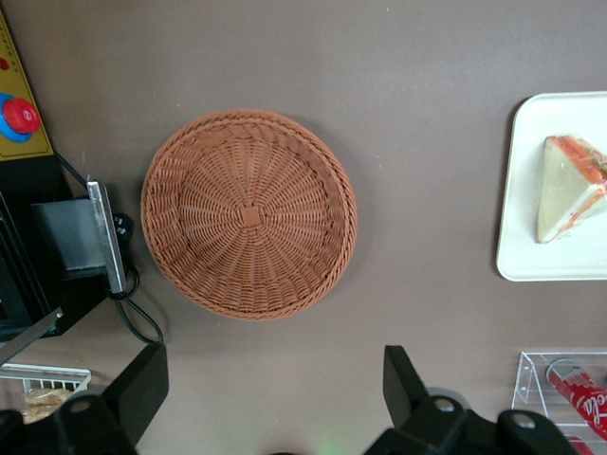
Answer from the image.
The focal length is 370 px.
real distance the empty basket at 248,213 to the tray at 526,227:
40.6 centimeters.
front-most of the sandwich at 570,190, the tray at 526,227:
The sandwich.
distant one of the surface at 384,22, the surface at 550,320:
The surface at 550,320.
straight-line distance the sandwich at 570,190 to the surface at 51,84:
69.7 centimeters.
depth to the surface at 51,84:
50.4 centimeters.
